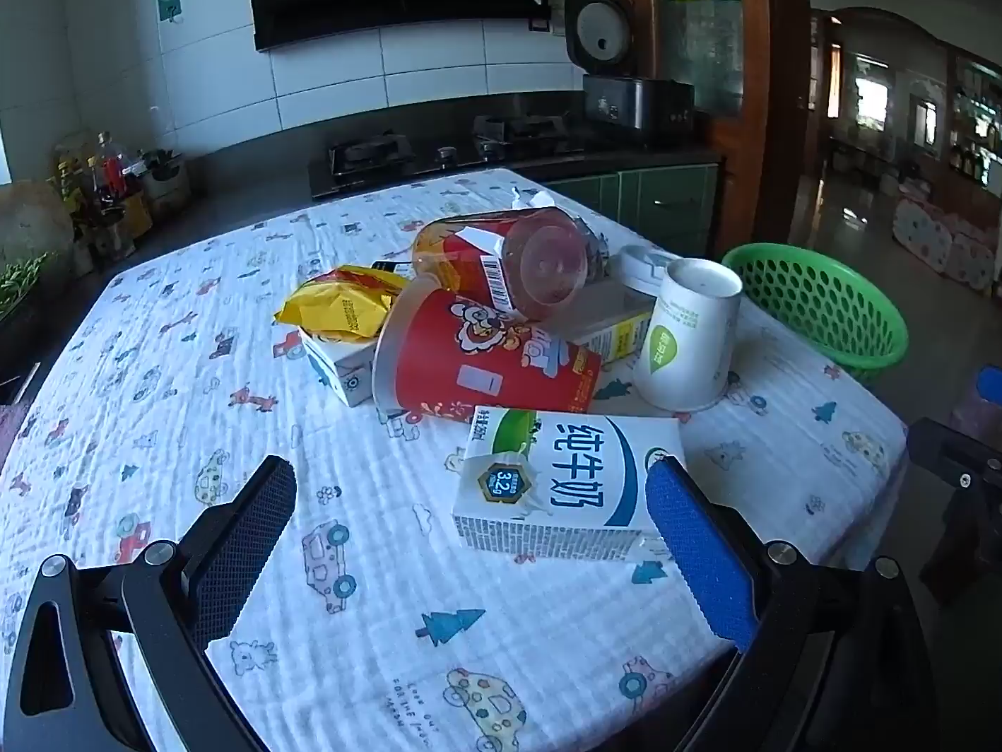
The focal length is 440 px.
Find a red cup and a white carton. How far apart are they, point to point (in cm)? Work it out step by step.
Red cup: pixel (450, 355), depth ≈ 23.0 cm
White carton: pixel (547, 485), depth ≈ 18.4 cm
Difference across the image ≈ 7.2 cm
Depth difference = 23.0 − 18.4 = 4.6 cm
Distance = √(difference across the image² + depth difference²) = √(7.2² + 4.6²) = 8.5 cm
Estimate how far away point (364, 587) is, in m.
0.186
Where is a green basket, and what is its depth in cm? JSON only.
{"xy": [807, 291], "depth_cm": 49.7}
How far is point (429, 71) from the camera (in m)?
1.153
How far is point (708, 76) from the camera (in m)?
1.040
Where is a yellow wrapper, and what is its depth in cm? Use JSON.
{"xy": [344, 304], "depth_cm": 27.1}
